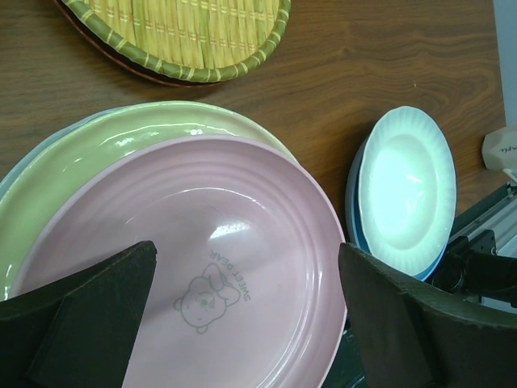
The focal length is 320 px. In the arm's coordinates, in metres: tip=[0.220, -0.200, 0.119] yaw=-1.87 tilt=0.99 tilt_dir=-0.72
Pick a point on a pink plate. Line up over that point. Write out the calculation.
Pink plate: pixel (246, 310)
Where the gripper would land: (204, 238)
Gap right in the image ≈ 0.031 m
Gap up in the image ≈ -0.049 m
Image right, in the arm's axes = (cos(yaw), sin(yaw)) = (cos(-1.87), sin(-1.87)) = (-0.295, -0.956)
Image up, in the arm's axes = (-sin(yaw), cos(yaw)) = (0.956, -0.295)
Move = gap right * image right + gap up * image up = 0.031 * (-0.295, -0.956) + (-0.049) * (0.956, -0.295) = (-0.056, -0.015) m
Goal = tip + move = (0.220, -0.200) + (-0.056, -0.015) = (0.164, -0.215) m
Distance to move = sqrt((-0.056)^2 + (-0.015)^2) = 0.058 m
Already lined up (within 0.02 m)? 0.058 >= 0.02, so no
